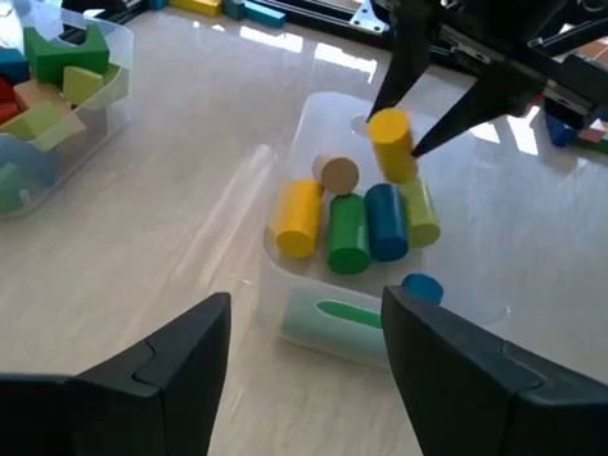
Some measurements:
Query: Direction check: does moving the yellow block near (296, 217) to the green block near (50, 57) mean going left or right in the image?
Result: left
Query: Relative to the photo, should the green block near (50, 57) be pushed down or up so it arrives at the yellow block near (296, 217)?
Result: down
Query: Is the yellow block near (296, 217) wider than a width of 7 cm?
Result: No
